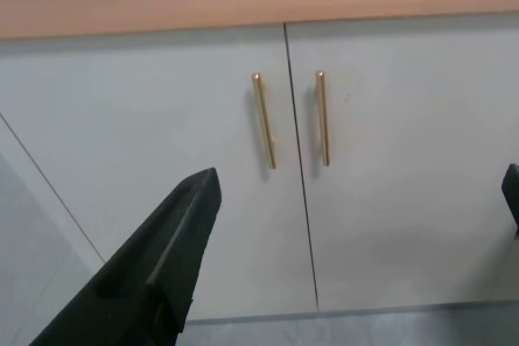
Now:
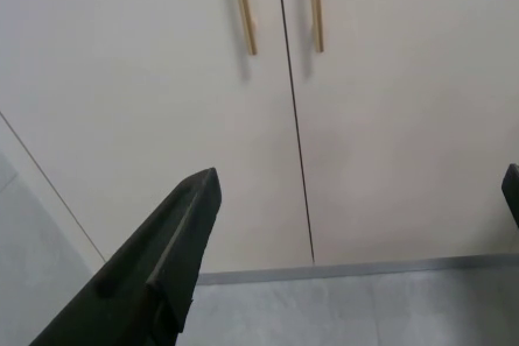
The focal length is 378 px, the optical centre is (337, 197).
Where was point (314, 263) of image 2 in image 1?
[318, 309]
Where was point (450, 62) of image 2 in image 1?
[433, 163]
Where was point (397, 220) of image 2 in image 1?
[390, 275]
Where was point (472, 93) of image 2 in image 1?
[452, 184]
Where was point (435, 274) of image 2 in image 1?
[425, 313]
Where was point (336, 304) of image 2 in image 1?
[337, 342]
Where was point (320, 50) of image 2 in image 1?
[326, 164]
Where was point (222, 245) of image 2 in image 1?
[238, 296]
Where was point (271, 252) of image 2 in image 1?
[281, 301]
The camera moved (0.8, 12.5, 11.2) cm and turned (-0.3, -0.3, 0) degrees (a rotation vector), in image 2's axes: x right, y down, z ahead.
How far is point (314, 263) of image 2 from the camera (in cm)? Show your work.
Match in image 1: (318, 309)
Lens distortion: small
Without the rotation = (318, 309) rotated by (0.3, 0.3, 0) degrees = (320, 307)
Parallax in y = 307 − 263 = 44 px
Pixels from centre = 307 − 197 = 110 px
Depth = (focal length × move down − pixels from centre × move ahead) / parallax = (378 × 12.5 − 110 × 11.2) / 44 = (4725 − 1232) / 44 = 3493 / 44 = 79.4 cm
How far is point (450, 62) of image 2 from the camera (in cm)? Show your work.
Match in image 1: (433, 163)
Lens distortion: small
Without the rotation = (433, 163) rotated by (0.3, 0.3, 0) degrees = (435, 161)
Parallax in y = 161 − 62 = 99 px
Pixels from centre = 161 − 197 = -36 px
Depth = (focal length × move down − pixels from centre × move ahead) / parallax = (378 × 12.5 − (-36) × 11.2) / 99 = (4725 − (-403.2)) / 99 = 5128.2 / 99 = 51.8 cm
